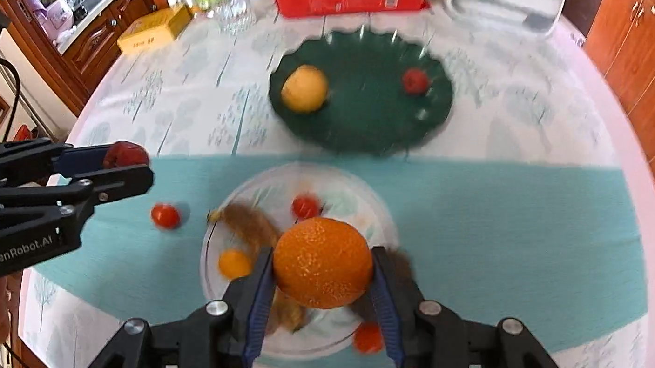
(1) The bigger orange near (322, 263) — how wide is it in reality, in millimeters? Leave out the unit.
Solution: 38
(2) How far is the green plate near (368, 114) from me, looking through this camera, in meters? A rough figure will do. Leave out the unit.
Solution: 0.34
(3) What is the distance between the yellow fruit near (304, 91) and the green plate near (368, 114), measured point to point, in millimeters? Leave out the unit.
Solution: 85
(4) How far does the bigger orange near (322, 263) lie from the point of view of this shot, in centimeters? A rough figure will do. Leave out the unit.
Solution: 10
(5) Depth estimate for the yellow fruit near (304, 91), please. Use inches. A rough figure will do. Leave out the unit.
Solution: 12
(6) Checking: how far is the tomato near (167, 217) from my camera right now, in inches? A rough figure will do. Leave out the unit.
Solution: 11
